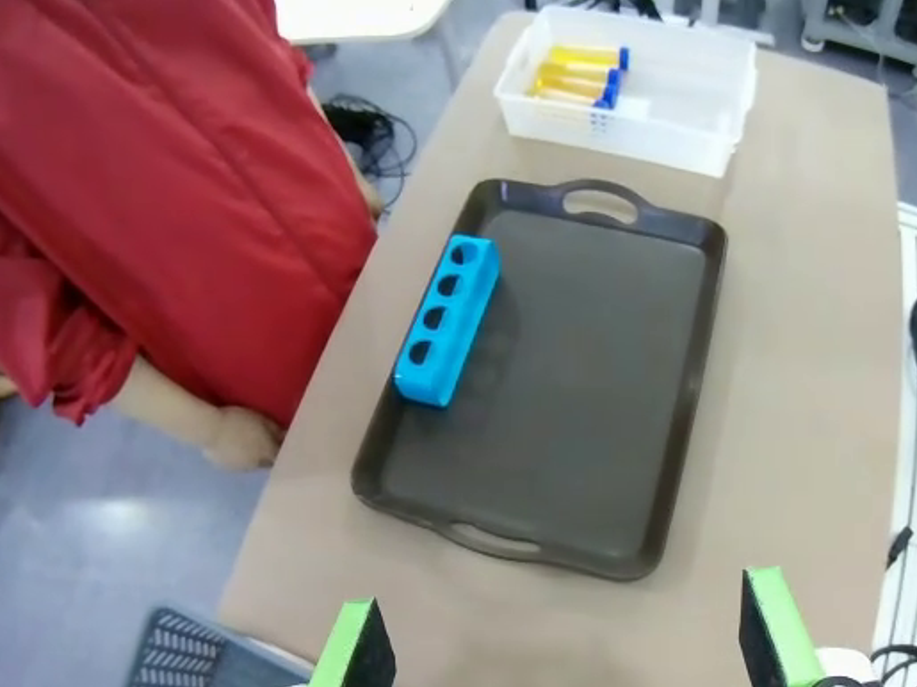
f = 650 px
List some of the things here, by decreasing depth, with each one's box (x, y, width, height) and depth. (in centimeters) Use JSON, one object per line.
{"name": "coiled black cable", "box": [322, 94, 96, 114], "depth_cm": 204.6}
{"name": "yellow tube with blue cap", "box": [536, 61, 84, 24], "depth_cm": 76.6}
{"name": "yellow tube with blue cap", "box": [547, 44, 83, 27], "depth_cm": 76.6}
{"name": "clear plastic bin", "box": [495, 5, 262, 173], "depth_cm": 75.7}
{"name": "dark brown tray", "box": [353, 180, 373, 400], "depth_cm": 59.8}
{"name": "blue block with holes", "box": [394, 235, 106, 173], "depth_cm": 58.0}

